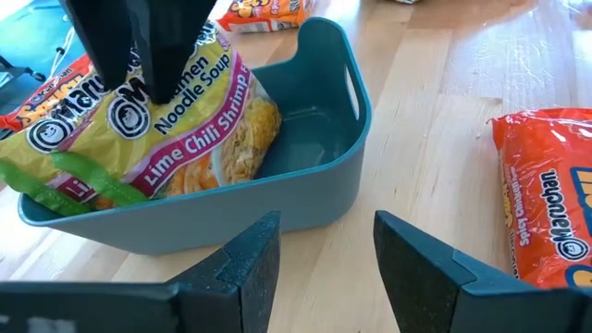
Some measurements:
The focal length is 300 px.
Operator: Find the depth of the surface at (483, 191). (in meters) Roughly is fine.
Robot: 0.20 m
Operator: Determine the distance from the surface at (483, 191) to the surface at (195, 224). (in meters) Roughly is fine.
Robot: 0.19 m
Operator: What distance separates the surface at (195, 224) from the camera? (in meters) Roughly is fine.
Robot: 0.18 m
